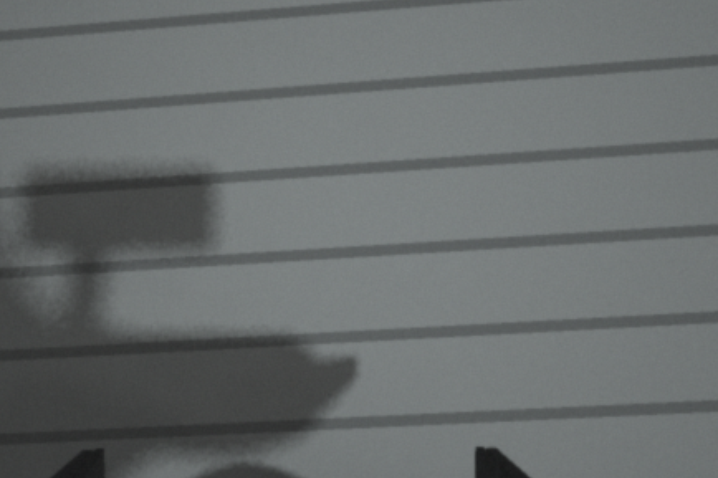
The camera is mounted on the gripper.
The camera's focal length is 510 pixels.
Before approaching the spot at [627, 55], the arm must first move 14.1 cm to the right and 12.2 cm up.
To line the gripper up with the spot at [354, 386], it needs to move 2.6 cm to the right.
The gripper's remaining advance to be level with the spot at [627, 55] is 9.4 cm.
